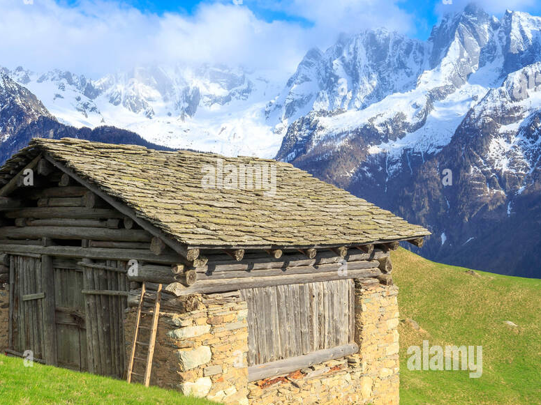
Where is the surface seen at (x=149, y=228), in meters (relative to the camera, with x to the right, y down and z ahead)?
(-2.58, 0.55, 11.62)

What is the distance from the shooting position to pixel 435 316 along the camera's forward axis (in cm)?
3530

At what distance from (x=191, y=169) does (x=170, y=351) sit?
6544mm

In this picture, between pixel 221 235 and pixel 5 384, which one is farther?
pixel 221 235

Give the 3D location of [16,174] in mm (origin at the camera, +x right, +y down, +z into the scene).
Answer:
(-6729, -738, 14349)

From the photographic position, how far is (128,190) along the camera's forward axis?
40.9ft

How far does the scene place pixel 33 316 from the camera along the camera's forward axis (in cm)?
1495

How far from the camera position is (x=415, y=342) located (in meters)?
31.6

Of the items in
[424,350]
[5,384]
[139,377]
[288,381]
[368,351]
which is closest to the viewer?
[5,384]

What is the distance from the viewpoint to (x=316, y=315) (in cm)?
1536

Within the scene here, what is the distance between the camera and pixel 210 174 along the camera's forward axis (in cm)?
1701

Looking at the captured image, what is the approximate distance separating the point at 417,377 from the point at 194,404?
20.0 m

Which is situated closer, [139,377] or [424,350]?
[139,377]

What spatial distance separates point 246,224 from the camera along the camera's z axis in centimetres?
1351

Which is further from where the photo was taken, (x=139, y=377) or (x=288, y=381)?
(x=288, y=381)

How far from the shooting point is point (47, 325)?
14627 millimetres

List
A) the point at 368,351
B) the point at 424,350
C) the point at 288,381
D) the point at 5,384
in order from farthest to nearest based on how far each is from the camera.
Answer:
the point at 424,350 > the point at 368,351 > the point at 288,381 > the point at 5,384

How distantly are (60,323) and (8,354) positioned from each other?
7.19 ft

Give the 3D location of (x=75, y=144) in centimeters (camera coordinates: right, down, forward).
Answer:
(-521, -155, 1459)

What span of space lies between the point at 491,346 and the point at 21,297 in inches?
1047

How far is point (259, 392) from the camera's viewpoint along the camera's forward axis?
43.9 feet

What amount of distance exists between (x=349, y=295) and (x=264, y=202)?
12.3 ft

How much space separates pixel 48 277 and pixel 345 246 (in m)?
8.19
